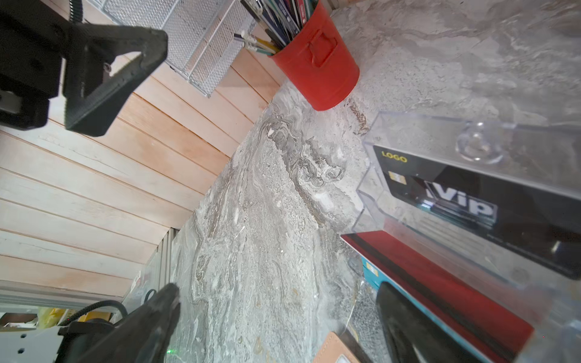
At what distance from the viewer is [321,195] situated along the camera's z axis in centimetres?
26.7

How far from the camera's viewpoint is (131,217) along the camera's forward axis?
559mm

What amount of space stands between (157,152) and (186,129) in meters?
0.091

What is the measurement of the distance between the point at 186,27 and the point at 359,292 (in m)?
0.458

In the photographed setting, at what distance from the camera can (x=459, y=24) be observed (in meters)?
0.230

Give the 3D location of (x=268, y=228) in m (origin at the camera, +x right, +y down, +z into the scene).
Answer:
(-0.017, 0.070, 0.313)

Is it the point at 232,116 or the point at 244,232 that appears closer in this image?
the point at 244,232

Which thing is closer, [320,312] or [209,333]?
[320,312]

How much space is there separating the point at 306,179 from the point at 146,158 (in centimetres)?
42.4

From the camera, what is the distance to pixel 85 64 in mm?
115

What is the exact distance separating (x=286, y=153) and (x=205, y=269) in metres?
0.257

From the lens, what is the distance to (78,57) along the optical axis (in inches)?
4.60

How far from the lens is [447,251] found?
0.509 ft

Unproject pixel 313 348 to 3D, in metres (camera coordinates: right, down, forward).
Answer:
(0.034, 0.150, 0.193)

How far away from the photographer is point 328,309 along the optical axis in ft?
0.652

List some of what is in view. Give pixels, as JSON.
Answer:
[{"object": "clear rack", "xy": [409, 129]}]

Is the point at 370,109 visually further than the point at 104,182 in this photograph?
No

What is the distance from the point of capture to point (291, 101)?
435 millimetres
